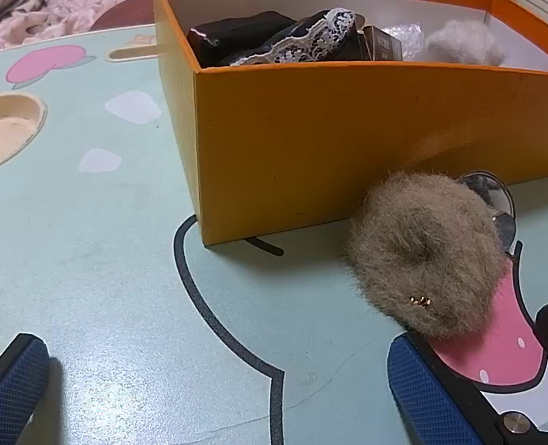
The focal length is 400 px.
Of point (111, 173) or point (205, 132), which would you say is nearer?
point (205, 132)

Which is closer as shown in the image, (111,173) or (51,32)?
(111,173)

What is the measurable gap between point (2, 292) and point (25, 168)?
0.069 meters

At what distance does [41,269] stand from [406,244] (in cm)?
12.1

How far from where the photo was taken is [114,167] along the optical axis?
6.42 inches

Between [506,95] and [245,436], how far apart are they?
14.3 centimetres

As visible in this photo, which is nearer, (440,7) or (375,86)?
(375,86)

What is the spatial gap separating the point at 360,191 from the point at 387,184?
0.020m

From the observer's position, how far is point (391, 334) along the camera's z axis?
12.3cm

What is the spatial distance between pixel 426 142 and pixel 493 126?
1.35 inches

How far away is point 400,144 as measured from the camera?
129mm

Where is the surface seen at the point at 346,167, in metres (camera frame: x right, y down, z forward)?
(0.024, -0.018, 0.130)

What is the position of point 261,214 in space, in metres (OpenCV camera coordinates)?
(-0.004, -0.003, 0.137)

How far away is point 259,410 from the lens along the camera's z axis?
4.04 inches

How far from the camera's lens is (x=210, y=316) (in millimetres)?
122

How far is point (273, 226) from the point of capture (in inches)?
5.63

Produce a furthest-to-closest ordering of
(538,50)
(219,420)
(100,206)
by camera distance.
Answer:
(538,50) > (100,206) > (219,420)

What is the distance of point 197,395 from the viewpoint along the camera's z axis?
0.340 feet

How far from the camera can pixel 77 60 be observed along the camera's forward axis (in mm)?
225

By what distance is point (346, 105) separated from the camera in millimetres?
110

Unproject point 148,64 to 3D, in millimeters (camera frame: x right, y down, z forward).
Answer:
(-74, -96, 222)

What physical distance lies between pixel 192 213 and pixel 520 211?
153mm

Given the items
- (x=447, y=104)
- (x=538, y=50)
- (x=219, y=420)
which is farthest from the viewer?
(x=538, y=50)
